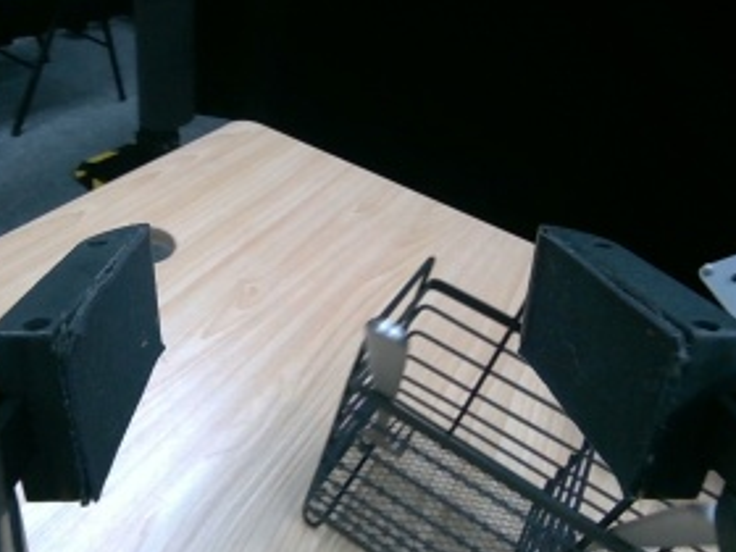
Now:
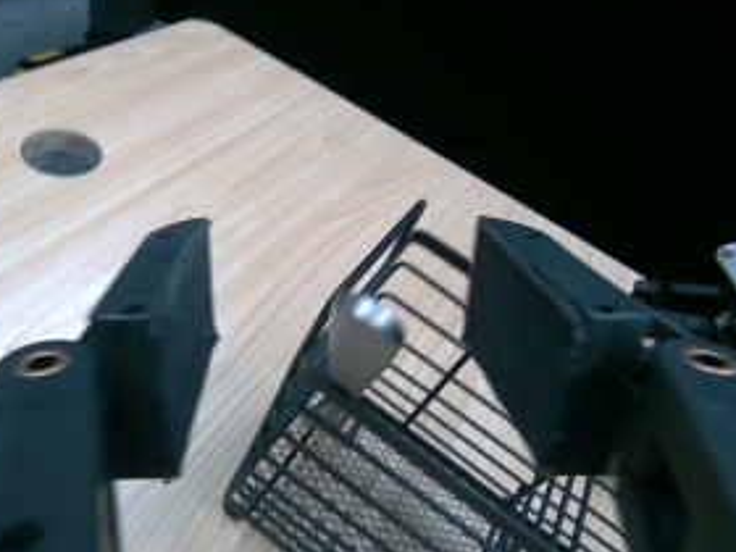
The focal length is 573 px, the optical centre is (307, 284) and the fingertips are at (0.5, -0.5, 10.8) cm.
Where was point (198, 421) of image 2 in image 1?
[276, 450]
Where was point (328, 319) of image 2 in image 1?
[367, 346]
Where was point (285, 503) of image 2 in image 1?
[358, 502]
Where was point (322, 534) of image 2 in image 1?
[392, 527]
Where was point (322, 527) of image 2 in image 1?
[390, 519]
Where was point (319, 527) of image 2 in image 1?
[388, 520]
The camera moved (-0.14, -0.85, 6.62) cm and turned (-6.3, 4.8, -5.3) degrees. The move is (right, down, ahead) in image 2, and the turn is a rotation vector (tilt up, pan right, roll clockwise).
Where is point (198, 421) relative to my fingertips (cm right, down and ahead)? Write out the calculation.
In image 1: (276, 450)
Lens distortion: small
Without the rotation = (276, 450) rotated by (6.3, -4.8, 5.3) degrees = (217, 379)
Parallax in y = 379 - 421 = -42 px
Pixels from centre = 379 - 284 = 95 px
Depth = (focal length * move down - pixels from centre * move ahead) / parallax = (573 * (-0.85) - 95 * 6.62) / (-42) = (-487.05 - 628.9) / (-42) = -1115.95 / (-42) = 26.6 cm
Right of the camera = (x - centre x) * depth / focal length = (198 - 307) * 26.6 / 573 = -5.1 cm
Down from the camera = (y - centre y) * depth / focal length = (421 - 284) * 26.6 / 573 = 6.4 cm
Offset = (right, down, depth) - fingertips = (-5.1, 6.4, 26.6) - (0.5, -0.5, 10.8) = (-5.6, 6.9, 15.8) cm
Between the fingers? no
